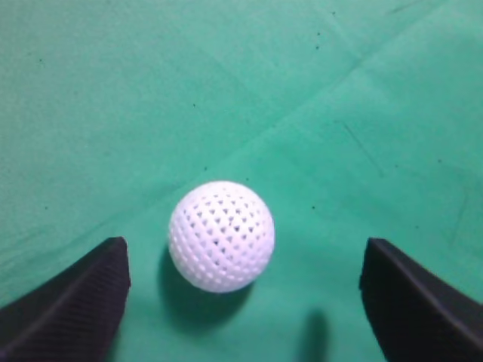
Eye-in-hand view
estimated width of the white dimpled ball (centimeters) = 3.7
